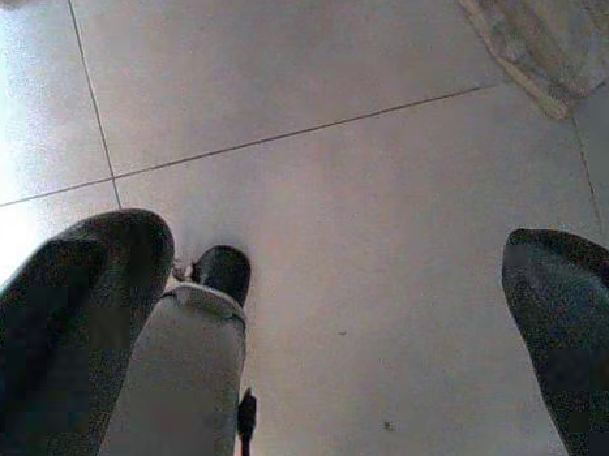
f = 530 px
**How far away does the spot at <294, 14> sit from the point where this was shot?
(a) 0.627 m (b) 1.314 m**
(a) 0.627 m

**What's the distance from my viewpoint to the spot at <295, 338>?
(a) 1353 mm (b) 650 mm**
(b) 650 mm

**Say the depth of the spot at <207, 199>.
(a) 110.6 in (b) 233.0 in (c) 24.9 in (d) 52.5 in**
(c) 24.9 in

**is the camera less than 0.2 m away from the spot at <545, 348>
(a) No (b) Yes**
(b) Yes

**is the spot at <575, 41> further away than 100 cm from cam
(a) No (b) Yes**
(a) No

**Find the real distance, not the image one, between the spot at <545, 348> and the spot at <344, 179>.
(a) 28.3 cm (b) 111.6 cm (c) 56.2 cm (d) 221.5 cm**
(c) 56.2 cm

